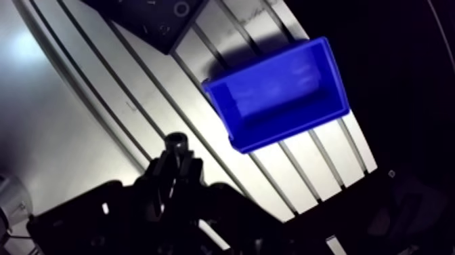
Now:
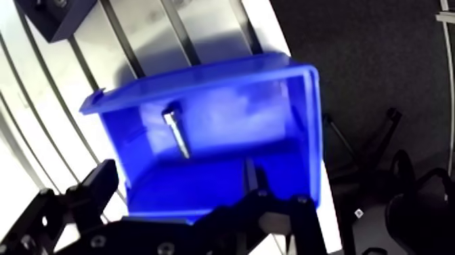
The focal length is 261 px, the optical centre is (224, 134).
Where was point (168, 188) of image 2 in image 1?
[260, 130]
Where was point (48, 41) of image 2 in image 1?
[165, 54]
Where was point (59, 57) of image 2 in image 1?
[164, 67]
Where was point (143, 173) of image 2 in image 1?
[238, 129]
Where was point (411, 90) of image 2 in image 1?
[411, 57]
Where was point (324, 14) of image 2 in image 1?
[321, 12]
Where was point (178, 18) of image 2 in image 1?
[244, 30]
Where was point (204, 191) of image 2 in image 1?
[283, 124]
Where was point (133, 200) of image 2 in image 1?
[238, 143]
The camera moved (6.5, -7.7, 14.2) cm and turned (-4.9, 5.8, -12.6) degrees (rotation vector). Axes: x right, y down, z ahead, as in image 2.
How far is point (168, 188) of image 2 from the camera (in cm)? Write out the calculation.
Same point in image 1: (260, 130)
Lens distortion: small
With the camera's turn undone = (260, 130) rotated by (4.9, -5.8, 12.6) degrees = (236, 113)
Shift in y = 113 - 188 = -75 px
Pixels from centre = 113 - 134 = -21 px
Depth = (focal length * move down - pixels from centre * move ahead) / shift = (261 * (-7.7) - (-21) * 14.2) / (-75) = (-2009.7 - (-298.2)) / (-75) = -1711.5 / (-75) = 22.8 cm
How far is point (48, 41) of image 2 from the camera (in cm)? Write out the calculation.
Same point in image 1: (165, 54)
Lens distortion: too large to triangulate
Depth ~ 17.3 cm
